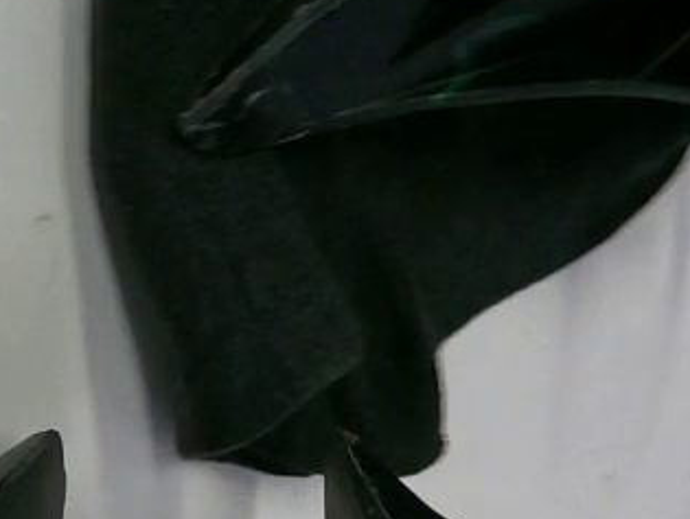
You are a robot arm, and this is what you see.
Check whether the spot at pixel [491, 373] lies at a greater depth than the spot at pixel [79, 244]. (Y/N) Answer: Y
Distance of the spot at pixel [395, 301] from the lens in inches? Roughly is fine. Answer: 8 inches
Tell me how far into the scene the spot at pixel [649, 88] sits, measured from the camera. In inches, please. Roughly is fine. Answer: 7 inches
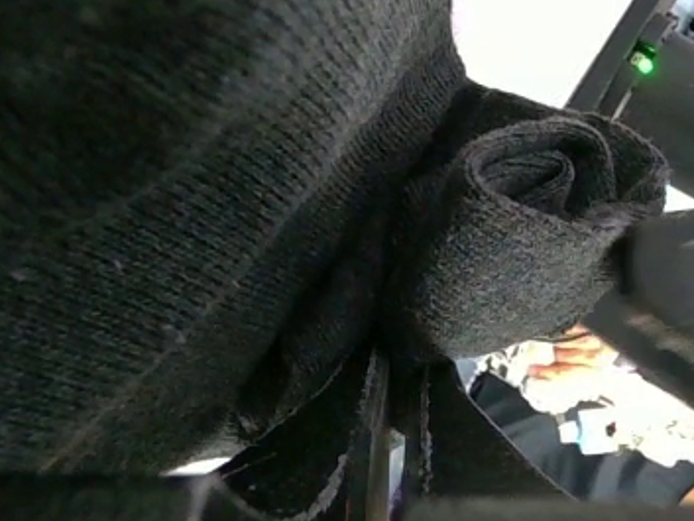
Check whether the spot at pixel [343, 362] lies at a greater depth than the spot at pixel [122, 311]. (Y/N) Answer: Y
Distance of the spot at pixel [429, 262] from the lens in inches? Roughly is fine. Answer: 5 inches
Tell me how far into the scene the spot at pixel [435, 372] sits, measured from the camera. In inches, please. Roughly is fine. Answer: 5 inches
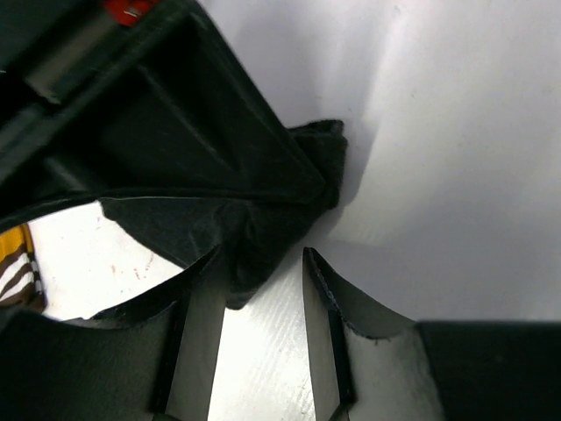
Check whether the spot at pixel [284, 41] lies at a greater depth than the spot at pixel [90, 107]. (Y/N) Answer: Y
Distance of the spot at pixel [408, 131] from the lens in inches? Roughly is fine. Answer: 6 inches
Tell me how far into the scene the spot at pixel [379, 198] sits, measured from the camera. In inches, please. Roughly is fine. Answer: 6 inches
